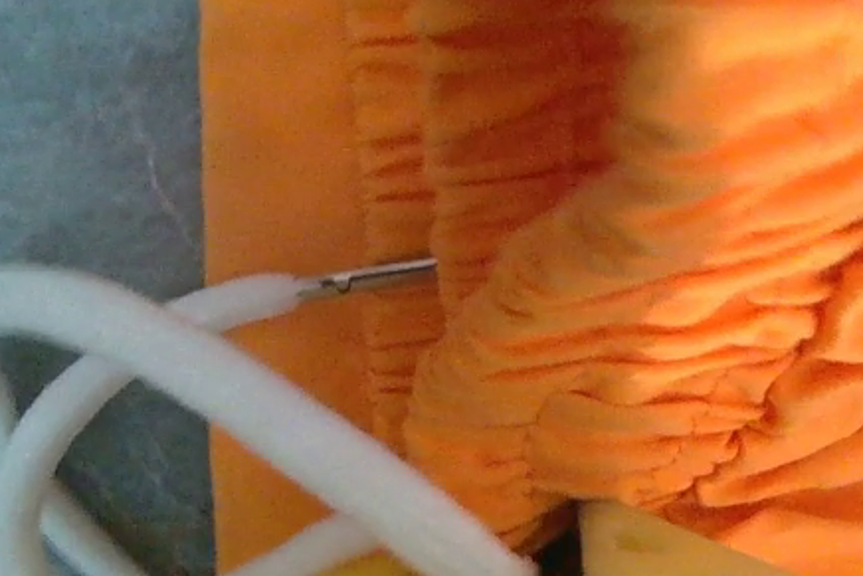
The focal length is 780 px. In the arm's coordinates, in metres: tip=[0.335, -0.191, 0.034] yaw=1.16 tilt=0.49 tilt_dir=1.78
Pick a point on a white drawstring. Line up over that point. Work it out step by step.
White drawstring: pixel (189, 375)
Going straight down, the gripper lands at: (524, 545)
Error right in the image ≈ -0.034 m
Error up in the image ≈ 0.026 m
Image right, in the arm's axes = (cos(yaw), sin(yaw)) = (cos(1.16), sin(1.16)) = (0.399, 0.917)
Image up, in the arm's axes = (-sin(yaw), cos(yaw)) = (-0.917, 0.399)
Move = error right × image right + error up × image up = -0.034 × (0.399, 0.917) + 0.026 × (-0.917, 0.399) = (-0.037, -0.021) m
New position = tip + move = (0.335, -0.191) + (-0.037, -0.021) = (0.298, -0.212) m
Length of the move = √((-0.037)² + (-0.021)²) = 0.043 m
Lined up to begin with (within 0.02 m)? 0.043 ≥ 0.02, so no
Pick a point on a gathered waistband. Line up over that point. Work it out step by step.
Gathered waistband: pixel (545, 375)
Going straight down, the gripper lands at: (524, 545)
Error right in the image ≈ 0.001 m
Error up in the image ≈ 0.023 m
Image right, in the arm's axes = (cos(yaw), sin(yaw)) = (cos(1.16), sin(1.16)) = (0.399, 0.917)
Image up, in the arm's axes = (-sin(yaw), cos(yaw)) = (-0.917, 0.399)
Move = error right × image right + error up × image up = 0.001 × (0.399, 0.917) + 0.023 × (-0.917, 0.399) = (-0.021, 0.010) m
New position = tip + move = (0.335, -0.191) + (-0.021, 0.010) = (0.314, -0.181) m
Length of the move = √((-0.021)² + 0.010²) = 0.023 m
Lined up to begin with (within 0.02 m)? 0.023 ≥ 0.02, so no
